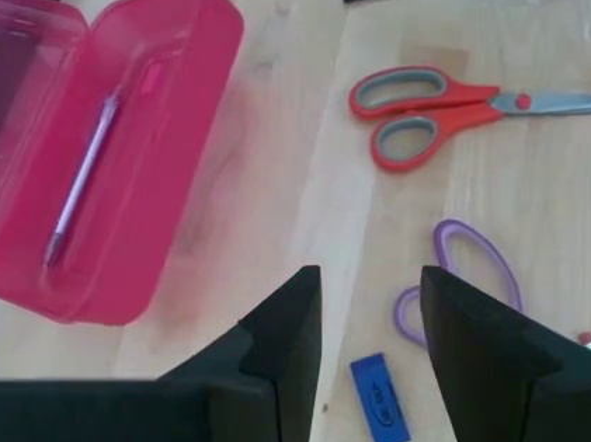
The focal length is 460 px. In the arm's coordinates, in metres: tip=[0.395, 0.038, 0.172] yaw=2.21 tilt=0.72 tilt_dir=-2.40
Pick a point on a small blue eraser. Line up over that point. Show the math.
Small blue eraser: at (379, 403)
Spot straight below the gripper: (378, 343)
Gap right in the image ≈ -0.001 m
Gap up in the image ≈ -0.033 m
Image right, in the arm's axes = (cos(yaw), sin(yaw)) = (cos(2.21), sin(2.21)) = (-0.597, 0.803)
Image up, in the arm's axes = (-sin(yaw), cos(yaw)) = (-0.803, -0.597)
Move = gap right · image right + gap up · image up = -0.001 · (-0.597, 0.803) + (-0.033) · (-0.803, -0.597) = (0.027, 0.019) m
Goal = tip + move = (0.395, 0.038) + (0.027, 0.019) = (0.422, 0.057) m
Distance to move = √(0.027² + 0.019²) = 0.033 m
Lined up to begin with (within 0.02 m)? 0.033 ≥ 0.02, so no
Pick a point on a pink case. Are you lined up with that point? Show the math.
Pink case: at (2, 72)
Spot straight below the gripper: (378, 343)
Gap right in the image ≈ -0.285 m
Gap up in the image ≈ 0.206 m
Image right, in the arm's axes = (cos(yaw), sin(yaw)) = (cos(2.21), sin(2.21)) = (-0.597, 0.803)
Image up, in the arm's axes = (-sin(yaw), cos(yaw)) = (-0.803, -0.597)
Move = gap right · image right + gap up · image up = -0.285 · (-0.597, 0.803) + 0.206 · (-0.803, -0.597) = (0.005, -0.352) m
Goal = tip + move = (0.395, 0.038) + (0.005, -0.352) = (0.400, -0.314) m
Distance to move = √(0.005² + (-0.352)²) = 0.352 m
Lined up (within 0.02 m)? 0.352 ≥ 0.02, so no
